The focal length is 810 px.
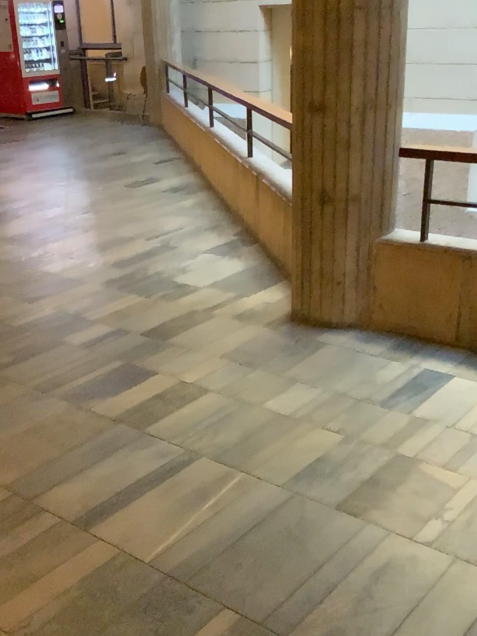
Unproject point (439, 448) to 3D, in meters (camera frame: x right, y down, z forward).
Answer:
(0.76, 0.50, 3.08)

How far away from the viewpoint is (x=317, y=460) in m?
3.03

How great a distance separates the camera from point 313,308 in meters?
4.21

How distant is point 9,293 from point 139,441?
2.06 m

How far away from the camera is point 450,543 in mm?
2533

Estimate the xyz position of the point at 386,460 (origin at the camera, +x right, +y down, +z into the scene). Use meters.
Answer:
(0.55, 0.53, 3.02)

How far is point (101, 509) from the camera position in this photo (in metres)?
2.76

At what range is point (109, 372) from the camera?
3820 mm

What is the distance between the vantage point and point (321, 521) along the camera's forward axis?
2.67 m

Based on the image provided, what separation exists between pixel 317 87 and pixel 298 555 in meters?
2.26

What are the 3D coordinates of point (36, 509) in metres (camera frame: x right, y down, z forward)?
(-0.70, 0.67, 2.76)

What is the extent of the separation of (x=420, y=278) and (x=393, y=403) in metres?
0.87

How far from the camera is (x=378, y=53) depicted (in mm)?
3924

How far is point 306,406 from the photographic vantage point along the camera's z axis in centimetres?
344

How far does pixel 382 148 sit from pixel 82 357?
71.6 inches

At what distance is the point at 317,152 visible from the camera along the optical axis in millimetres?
3915
